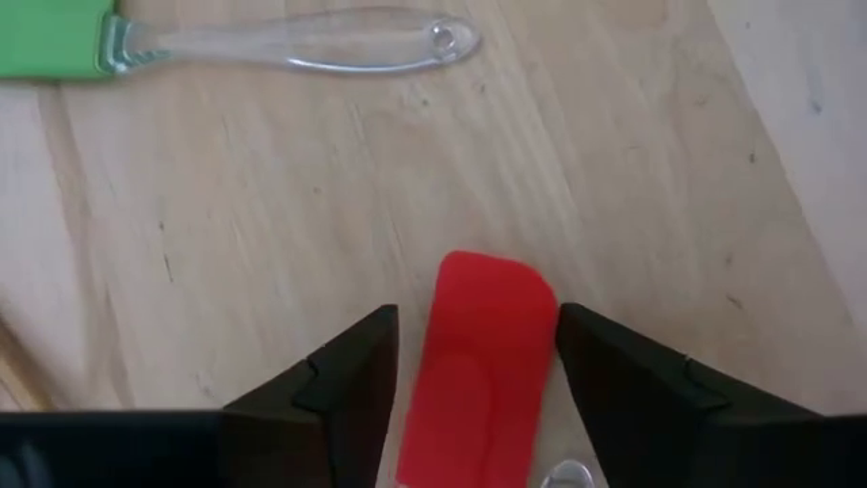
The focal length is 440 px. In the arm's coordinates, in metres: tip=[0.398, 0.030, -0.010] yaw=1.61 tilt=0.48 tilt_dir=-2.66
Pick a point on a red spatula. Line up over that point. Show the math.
Red spatula: at (477, 369)
Where the gripper would land: (478, 319)
Error right in the picture ≈ 0.001 m
Error up in the picture ≈ -0.010 m
Picture right, in the arm's axes = (cos(yaw), sin(yaw)) = (cos(1.61), sin(1.61)) = (-0.039, 0.999)
Picture up, in the arm's axes = (-sin(yaw), cos(yaw)) = (-0.999, -0.039)
Move = error right × picture right + error up × picture up = 0.001 × (-0.039, 0.999) + (-0.010) × (-0.999, -0.039) = (0.010, 0.001) m
Target = tip + move = (0.398, 0.030) + (0.010, 0.001) = (0.408, 0.031) m
Length of the move = √(0.010² + 0.001²) = 0.010 m
Lined up to begin with (within 0.02 m)? 0.010 < 0.02, so yes
